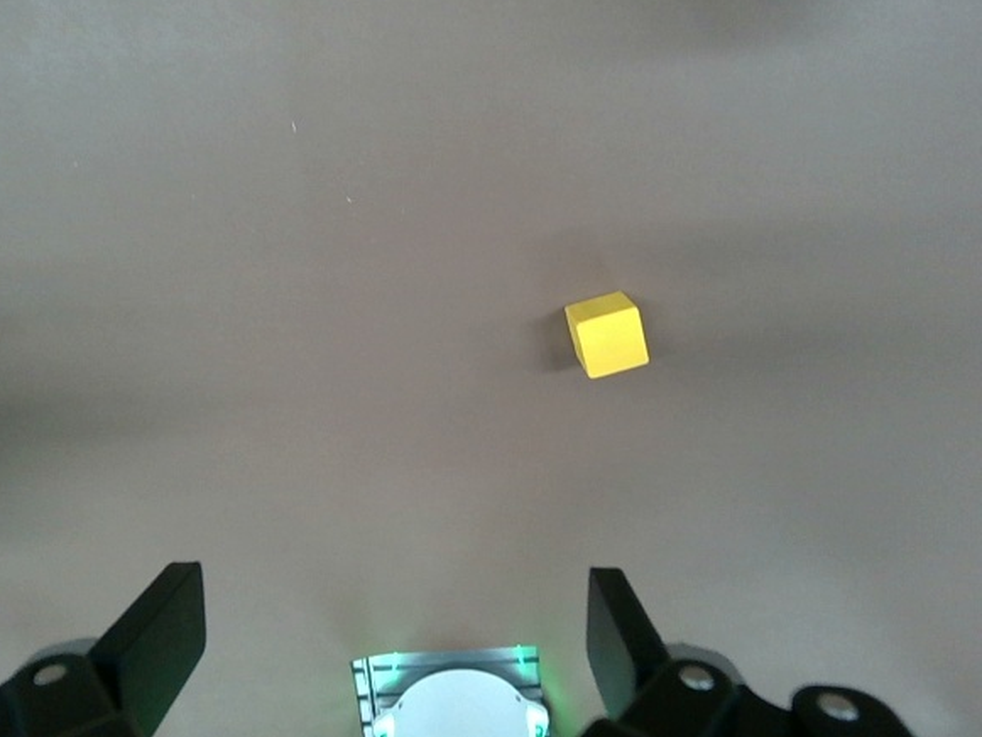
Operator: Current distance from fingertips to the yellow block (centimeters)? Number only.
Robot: 37.2
